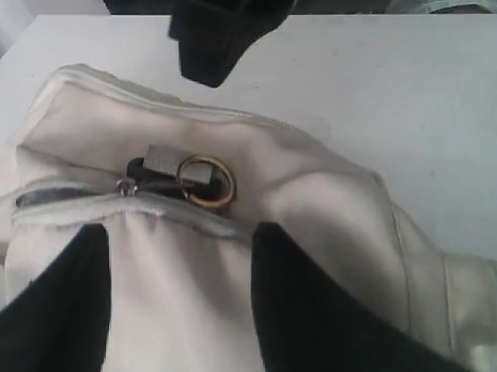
(1) How far are the pincers' tips from the zip slider at 125,190 in millimeters? Number only.
Solution: 106
